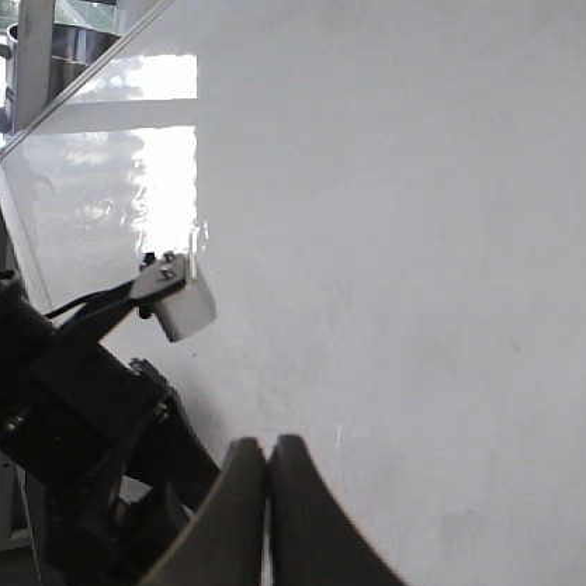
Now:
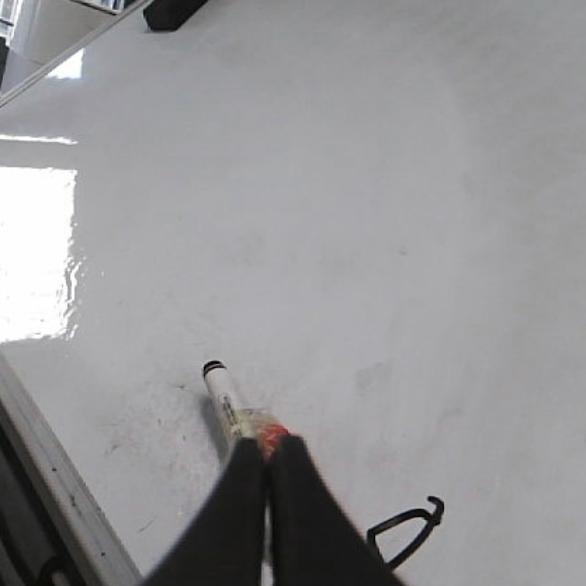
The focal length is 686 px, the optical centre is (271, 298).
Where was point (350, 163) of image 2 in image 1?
[460, 200]
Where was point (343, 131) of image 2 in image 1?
[455, 149]
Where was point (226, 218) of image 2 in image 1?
[310, 258]
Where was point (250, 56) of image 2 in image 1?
[354, 24]
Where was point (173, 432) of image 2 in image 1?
hidden
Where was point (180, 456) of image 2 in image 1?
hidden
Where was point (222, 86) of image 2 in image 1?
[319, 66]
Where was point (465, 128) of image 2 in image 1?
out of view
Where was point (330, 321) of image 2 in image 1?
[418, 431]
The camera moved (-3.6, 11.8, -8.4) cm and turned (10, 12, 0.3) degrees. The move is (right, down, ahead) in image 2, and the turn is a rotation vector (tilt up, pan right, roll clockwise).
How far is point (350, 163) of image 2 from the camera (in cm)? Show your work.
Same point in image 1: (460, 200)
Lens distortion: small
Corrected for the turn = (460, 200) rotated by (-10, -12, -0.3) degrees = (310, 322)
Shift in y = 322 − 163 = 159 px
Pixels from centre = 322 − 298 = 24 px
Depth = (focal length × move down − pixels from centre × move ahead) ÷ shift = (686 × 11.8 − 24 × (-8.4)) ÷ 159 = (8094.8 − (-201.6)) ÷ 159 = 8296.4 ÷ 159 = 52.2 cm
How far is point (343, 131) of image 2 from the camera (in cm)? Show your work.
Same point in image 1: (455, 149)
Lens distortion: small
Corrected for the turn = (455, 149) rotated by (-10, -12, -0.3) degrees = (304, 274)
Shift in y = 274 − 131 = 143 px
Pixels from centre = 274 − 298 = -24 px
Depth = (focal length × move down − pixels from centre × move ahead) ÷ shift = (686 × 11.8 − (-24) × (-8.4)) ÷ 143 = (8094.8 − 201.6) ÷ 143 = 7893.2 ÷ 143 = 55.2 cm
